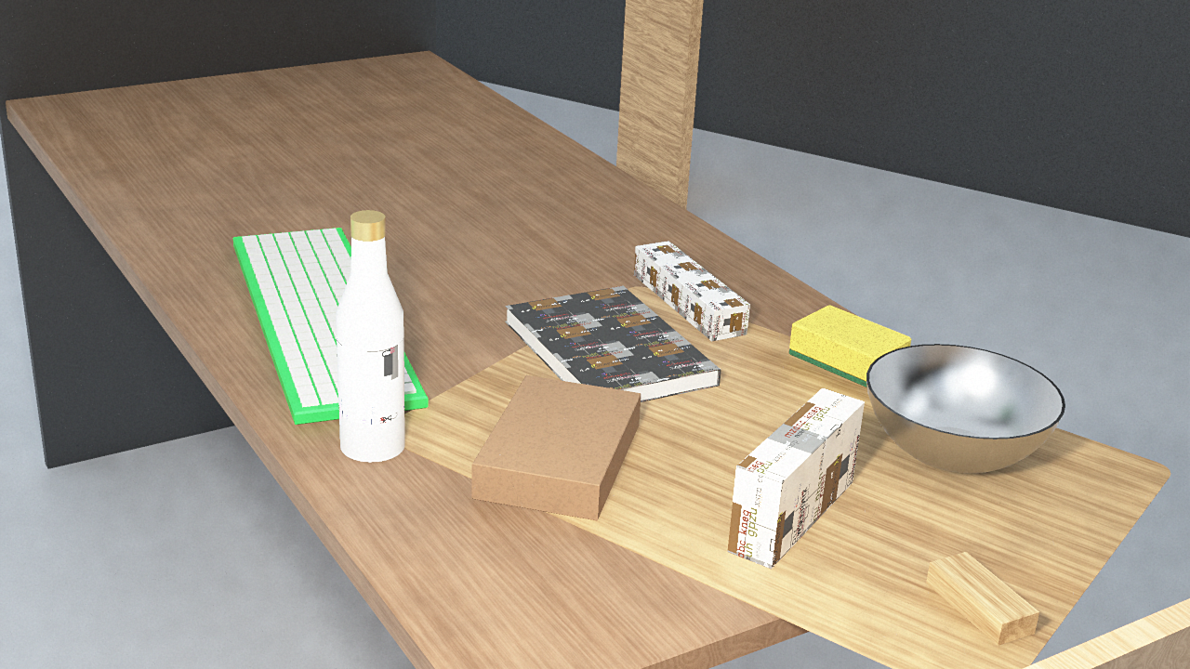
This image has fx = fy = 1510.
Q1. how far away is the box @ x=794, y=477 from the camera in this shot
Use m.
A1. 1.25

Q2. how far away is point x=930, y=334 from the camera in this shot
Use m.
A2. 3.13

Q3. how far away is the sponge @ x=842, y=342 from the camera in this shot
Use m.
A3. 1.57

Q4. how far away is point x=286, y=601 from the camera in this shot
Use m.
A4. 2.23

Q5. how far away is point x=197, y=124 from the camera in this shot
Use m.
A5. 2.18

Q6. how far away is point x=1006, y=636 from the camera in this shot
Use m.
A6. 1.19

